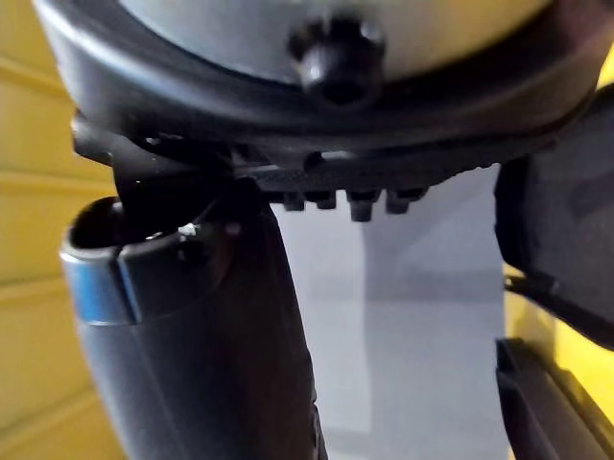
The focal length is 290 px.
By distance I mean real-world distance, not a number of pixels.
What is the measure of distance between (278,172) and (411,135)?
36 mm

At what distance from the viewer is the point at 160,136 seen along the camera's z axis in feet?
0.198

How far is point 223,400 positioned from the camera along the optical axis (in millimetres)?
63

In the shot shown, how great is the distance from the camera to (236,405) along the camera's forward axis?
0.065 meters

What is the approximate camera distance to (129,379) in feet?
0.188

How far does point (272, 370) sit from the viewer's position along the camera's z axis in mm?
71

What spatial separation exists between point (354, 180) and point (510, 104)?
0.038 m

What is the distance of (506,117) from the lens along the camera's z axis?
56mm

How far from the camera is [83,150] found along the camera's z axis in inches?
2.67

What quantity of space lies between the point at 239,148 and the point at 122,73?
0.024 m

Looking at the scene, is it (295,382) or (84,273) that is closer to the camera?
(84,273)

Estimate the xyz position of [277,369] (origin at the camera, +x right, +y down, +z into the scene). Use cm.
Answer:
(-0.9, 3.4, 7.3)

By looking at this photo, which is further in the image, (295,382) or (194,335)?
(295,382)

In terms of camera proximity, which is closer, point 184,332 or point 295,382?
point 184,332

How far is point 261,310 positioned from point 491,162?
0.068 metres

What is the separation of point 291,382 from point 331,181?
56mm

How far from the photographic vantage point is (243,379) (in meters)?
0.064

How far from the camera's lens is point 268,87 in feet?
0.184

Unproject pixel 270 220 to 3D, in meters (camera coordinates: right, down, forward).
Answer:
(-0.011, -0.003, 0.072)

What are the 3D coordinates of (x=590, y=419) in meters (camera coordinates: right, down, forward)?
(0.126, 0.084, 0.127)

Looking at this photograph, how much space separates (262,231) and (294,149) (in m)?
0.019
